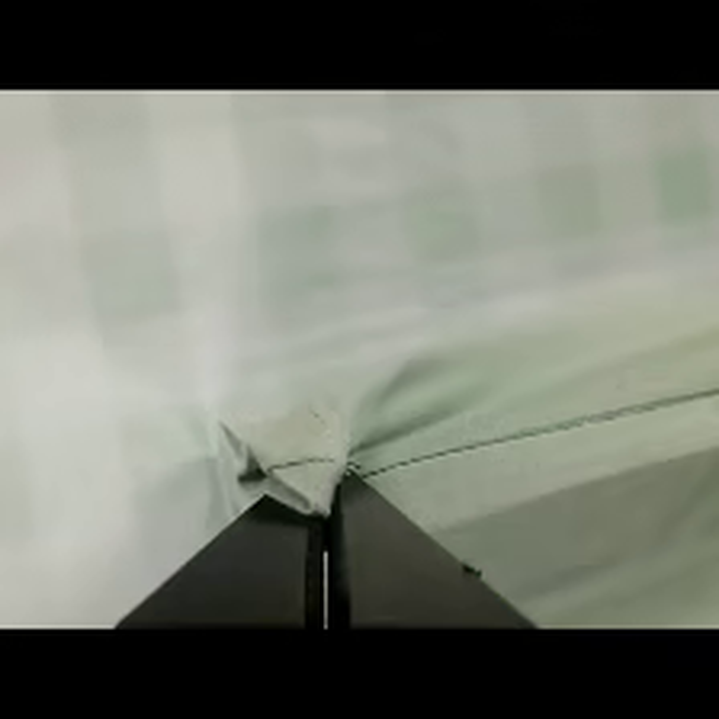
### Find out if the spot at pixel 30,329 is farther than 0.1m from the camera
yes

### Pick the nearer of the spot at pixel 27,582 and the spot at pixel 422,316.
the spot at pixel 27,582

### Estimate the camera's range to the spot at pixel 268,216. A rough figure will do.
0.35m

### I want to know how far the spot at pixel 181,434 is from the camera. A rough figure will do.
0.33m

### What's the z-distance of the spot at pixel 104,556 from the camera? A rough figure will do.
0.32m

